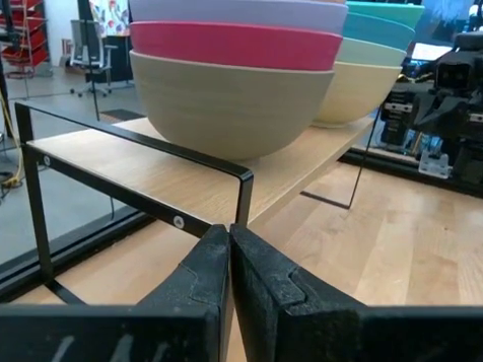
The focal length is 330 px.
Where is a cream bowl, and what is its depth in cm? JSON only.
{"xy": [229, 111], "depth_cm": 20.0}
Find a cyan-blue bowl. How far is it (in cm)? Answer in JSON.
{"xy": [366, 28], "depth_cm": 32.6}
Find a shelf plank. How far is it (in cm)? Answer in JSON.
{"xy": [193, 188], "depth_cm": 21.5}
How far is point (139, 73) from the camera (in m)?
0.213
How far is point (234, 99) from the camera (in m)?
0.195
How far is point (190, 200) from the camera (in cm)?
20.1
